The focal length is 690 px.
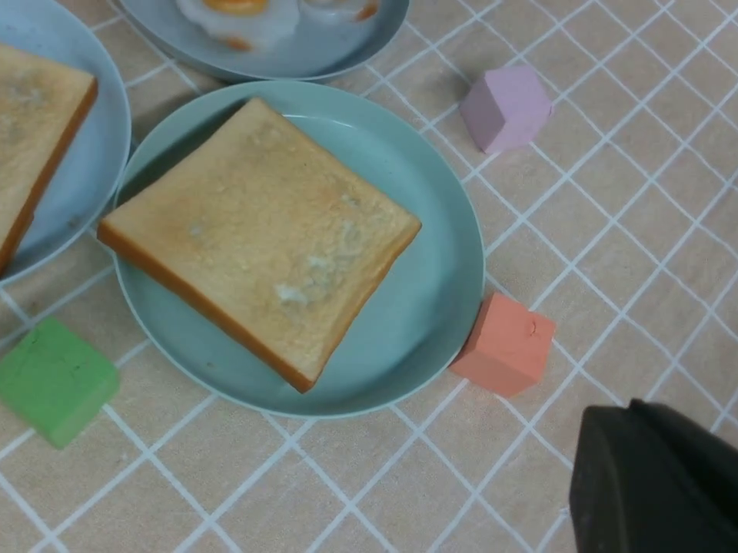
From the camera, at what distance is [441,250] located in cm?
39.1

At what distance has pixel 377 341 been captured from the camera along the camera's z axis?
14.18 inches

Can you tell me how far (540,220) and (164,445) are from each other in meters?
0.256

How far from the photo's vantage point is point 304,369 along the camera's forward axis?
1.025 feet

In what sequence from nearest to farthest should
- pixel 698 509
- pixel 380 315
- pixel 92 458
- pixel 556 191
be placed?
1. pixel 698 509
2. pixel 92 458
3. pixel 380 315
4. pixel 556 191

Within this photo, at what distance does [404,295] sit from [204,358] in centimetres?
11.3

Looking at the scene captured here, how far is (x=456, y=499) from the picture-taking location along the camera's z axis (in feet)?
1.101

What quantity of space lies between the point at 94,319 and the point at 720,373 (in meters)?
0.350

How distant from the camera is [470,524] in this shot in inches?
13.08

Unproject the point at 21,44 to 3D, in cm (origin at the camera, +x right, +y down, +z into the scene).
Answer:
(-18.3, -12.2, 36.6)

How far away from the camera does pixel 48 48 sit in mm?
368

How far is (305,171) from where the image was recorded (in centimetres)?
35.5

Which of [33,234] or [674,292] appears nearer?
[33,234]

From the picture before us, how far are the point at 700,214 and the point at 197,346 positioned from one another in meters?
0.342

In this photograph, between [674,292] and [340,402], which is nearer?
[340,402]

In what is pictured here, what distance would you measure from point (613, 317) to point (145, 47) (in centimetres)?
31.3

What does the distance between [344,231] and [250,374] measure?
84 millimetres

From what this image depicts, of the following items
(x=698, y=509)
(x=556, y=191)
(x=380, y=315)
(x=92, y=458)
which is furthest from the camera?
(x=556, y=191)

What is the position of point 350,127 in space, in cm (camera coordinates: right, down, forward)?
(-1.1, -8.6, 40.1)

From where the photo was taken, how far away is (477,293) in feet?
1.213

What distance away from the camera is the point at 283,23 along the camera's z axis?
0.432 meters

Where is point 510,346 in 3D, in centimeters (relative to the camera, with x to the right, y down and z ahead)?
(6.9, 3.5, 34.1)

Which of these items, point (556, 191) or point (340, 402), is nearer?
point (340, 402)
